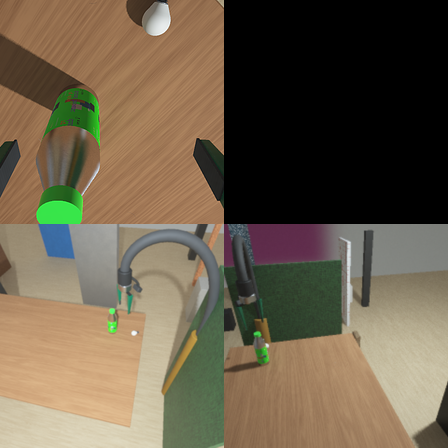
### What's the z-distance of the bulb @ x=157, y=18 from the camera? Use meters. Round it. Reply in plain English.
It's about 0.24 meters away.

### Say which is nearer to the lens: the surface at x=22, y=25 or the bottle @ x=68, y=155. Reply in plain English.
The bottle @ x=68, y=155 is closest.

### Determine the additional camera distance of the surface at x=124, y=138 over the surface at x=188, y=1. Use meters. Round it. Reply in plain English.
0.08 meters.

### Compute the depth of the surface at x=124, y=109 in camera coordinates. Use meters. Round it. Reply in plain English.
It's roughly 0.31 meters from the lens.

